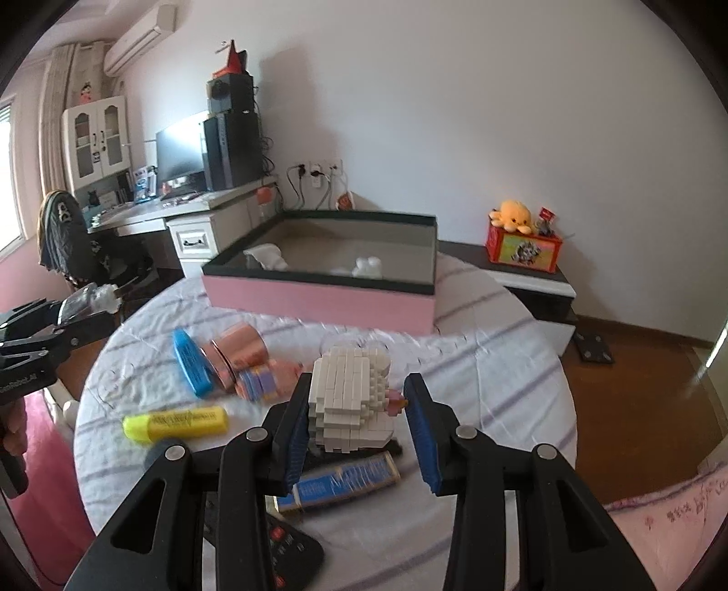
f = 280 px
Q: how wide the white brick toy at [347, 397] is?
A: It's about 2.8 cm across.
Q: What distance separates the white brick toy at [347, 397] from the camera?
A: 9.5 cm or so.
